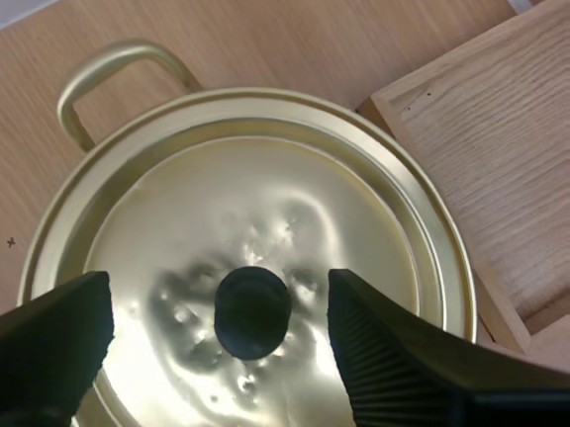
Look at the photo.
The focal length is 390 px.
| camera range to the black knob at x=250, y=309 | 12.3 centimeters |
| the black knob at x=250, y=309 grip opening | 2.5 centimeters |
